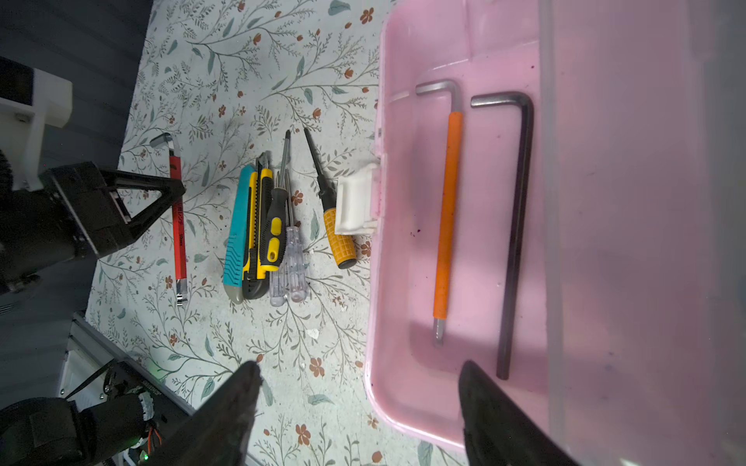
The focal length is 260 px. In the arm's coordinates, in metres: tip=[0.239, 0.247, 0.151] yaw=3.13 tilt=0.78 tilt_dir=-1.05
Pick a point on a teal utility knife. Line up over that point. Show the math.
Teal utility knife: at (237, 238)
Going straight down, the gripper lands at: (432, 322)
Gap right in the picture ≈ -0.225 m
Gap up in the picture ≈ 0.079 m
Picture right, in the arm's axes = (cos(yaw), sin(yaw)) = (cos(3.13), sin(3.13)) = (-1.000, 0.012)
Picture up, in the arm's axes = (-sin(yaw), cos(yaw)) = (-0.012, -1.000)
Move = gap right × picture right + gap up × picture up = -0.225 × (-1.000, 0.012) + 0.079 × (-0.012, -1.000) = (0.224, -0.082) m
Goal = tip + move = (0.239, 0.247) + (0.224, -0.082) = (0.463, 0.165) m
Distance to move = √(0.224² + (-0.082)²) = 0.239 m
Lined up before the move (within 0.02 m)? 0.239 ≥ 0.02, so no
